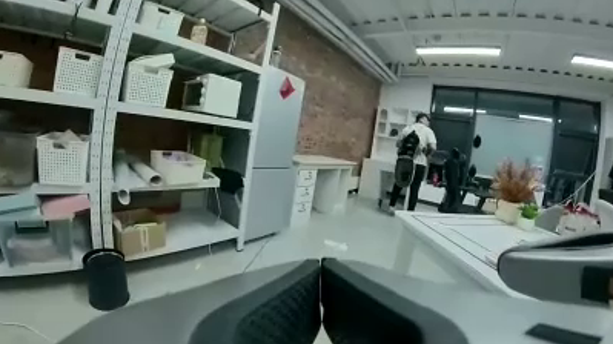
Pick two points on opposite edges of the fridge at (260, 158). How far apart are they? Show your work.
Real span ~ 144.3 cm
Edges: (252, 239), (269, 68)
Apparent span = sqrt((269 - 252)**2 + (239 - 68)**2) = 172 px
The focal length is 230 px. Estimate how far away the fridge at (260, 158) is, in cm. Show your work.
Depth = focal length * real span / apparent span = 230 * 144.3 / 172 = 193.0 cm
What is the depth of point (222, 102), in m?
1.50
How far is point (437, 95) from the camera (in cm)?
453.9
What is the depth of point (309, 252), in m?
1.91
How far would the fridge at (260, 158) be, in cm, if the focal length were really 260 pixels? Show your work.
Depth = focal length * real span / apparent span = 260 * 144.3 / 172 = 218.1 cm
